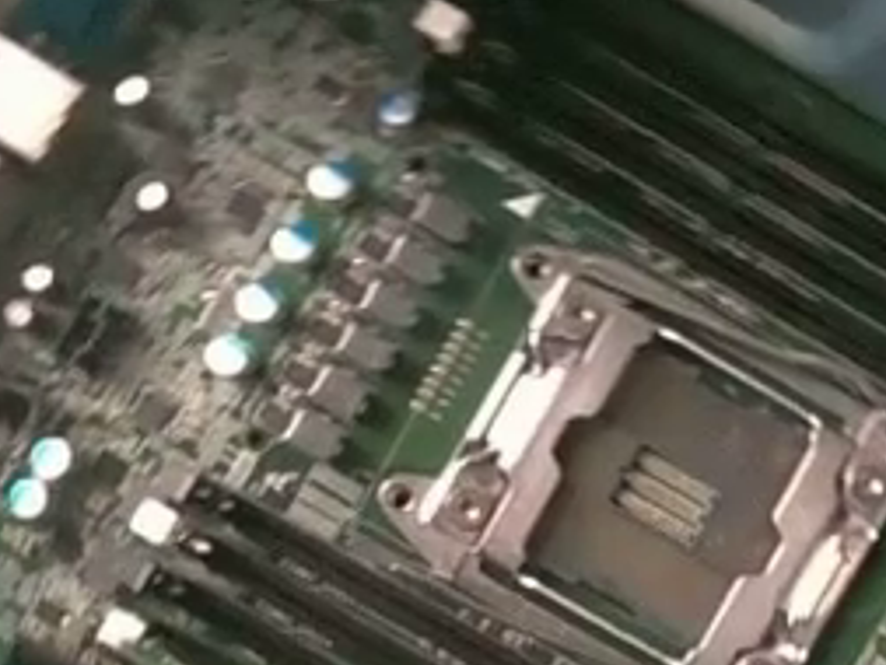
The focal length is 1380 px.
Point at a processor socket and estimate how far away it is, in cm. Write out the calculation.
Location: (646, 488)
Edges: (484, 403), (854, 587)
Size in the image = √((854 - 484)² + (587 - 403)²) = 413 px
Physical size ≈ 8.6 cm
Distance from the camera = focal length · physical size / size in the image = 1380 · 8.6 / 413 = 28.7 cm
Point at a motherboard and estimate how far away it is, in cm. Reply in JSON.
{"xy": [537, 495], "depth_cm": 28.4}
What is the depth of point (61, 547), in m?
0.290
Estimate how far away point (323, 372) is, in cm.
28.5
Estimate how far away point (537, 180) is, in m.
0.292
